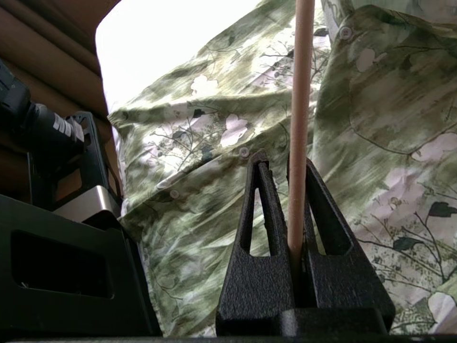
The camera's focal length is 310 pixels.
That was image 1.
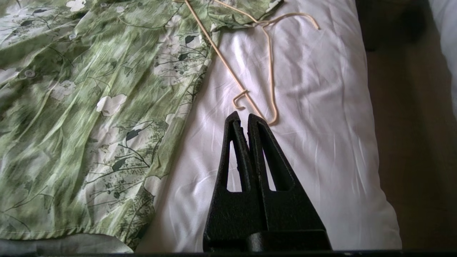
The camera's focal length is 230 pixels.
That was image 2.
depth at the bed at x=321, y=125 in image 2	13.3 in.
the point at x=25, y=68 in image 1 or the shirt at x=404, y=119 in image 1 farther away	The point at x=25, y=68 in image 1.
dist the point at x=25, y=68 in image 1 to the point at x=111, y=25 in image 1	29.9 in.
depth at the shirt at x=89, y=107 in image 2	13.4 in.
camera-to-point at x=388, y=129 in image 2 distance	44.0 in.
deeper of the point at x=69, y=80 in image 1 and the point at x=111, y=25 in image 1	The point at x=69, y=80 in image 1.
